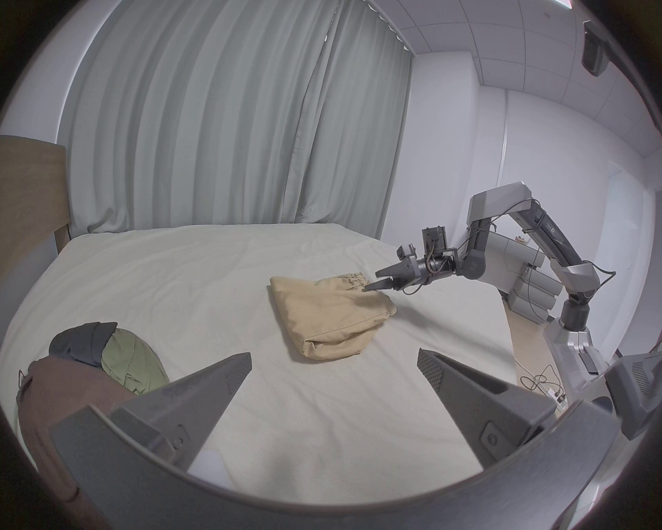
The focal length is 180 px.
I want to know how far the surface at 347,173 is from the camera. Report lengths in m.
1.551 metres

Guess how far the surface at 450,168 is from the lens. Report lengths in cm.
161.7 centimetres

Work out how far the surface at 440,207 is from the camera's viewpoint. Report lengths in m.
1.808 metres

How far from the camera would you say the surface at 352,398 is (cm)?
23.3 centimetres

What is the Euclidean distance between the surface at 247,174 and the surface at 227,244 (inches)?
22.8 inches

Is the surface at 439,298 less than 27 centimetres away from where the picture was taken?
no

